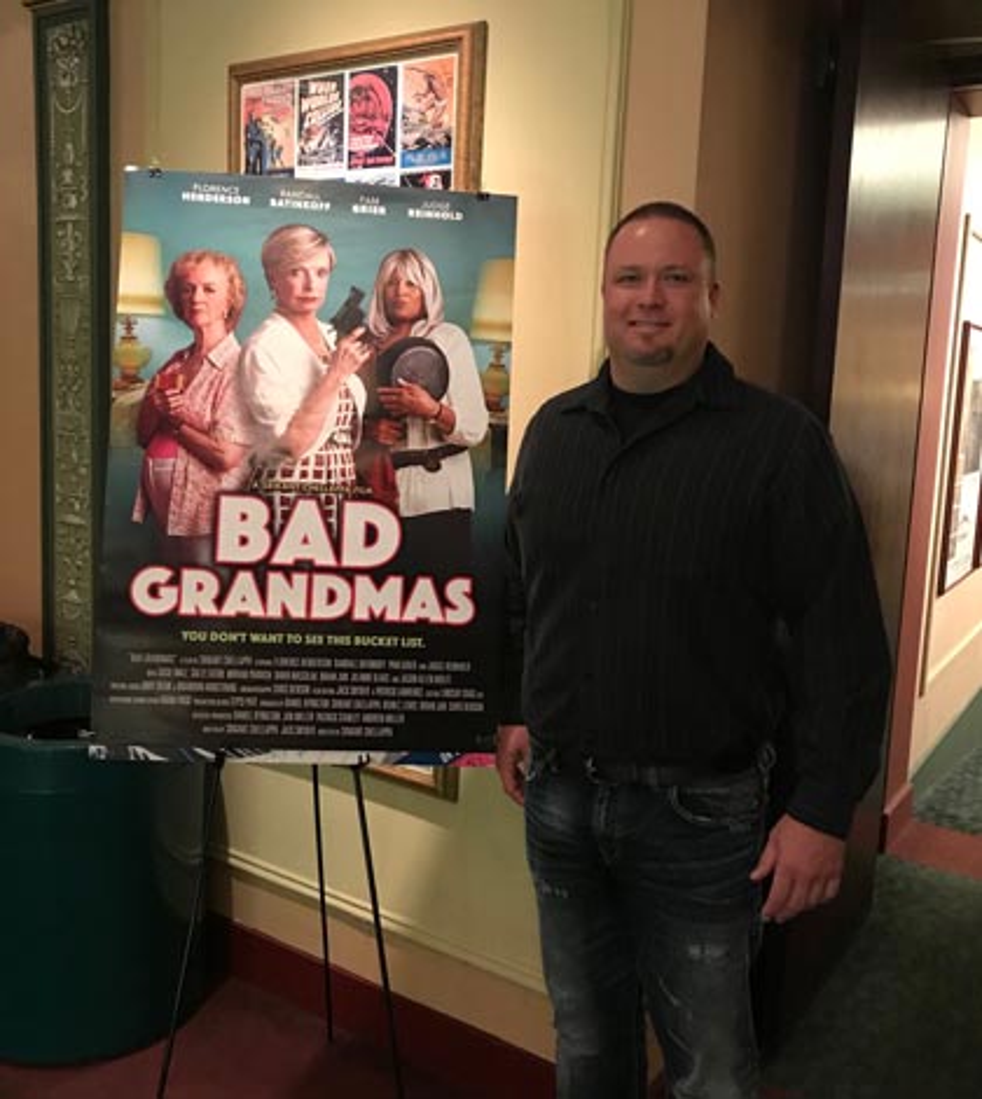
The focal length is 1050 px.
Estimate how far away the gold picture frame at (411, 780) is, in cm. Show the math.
Endpoints: (368, 772), (459, 785)
True span ≈ 18.2 cm
Span in the image = √((459 − 368)² + (785 − 772)²) = 92 px
Distance from the camera = focal length × true span / span in the image = 1050 × 18.2 / 92 = 207.7 cm
